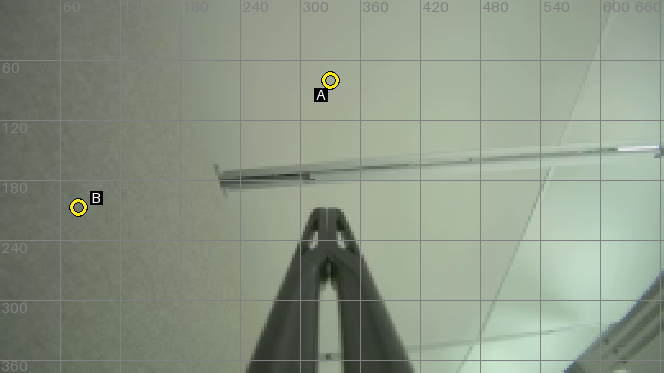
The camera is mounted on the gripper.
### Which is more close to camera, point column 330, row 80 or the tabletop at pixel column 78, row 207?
The tabletop at pixel column 78, row 207.

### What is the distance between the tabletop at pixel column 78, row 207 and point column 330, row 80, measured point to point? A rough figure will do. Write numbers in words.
Fifty-nine centimetres.

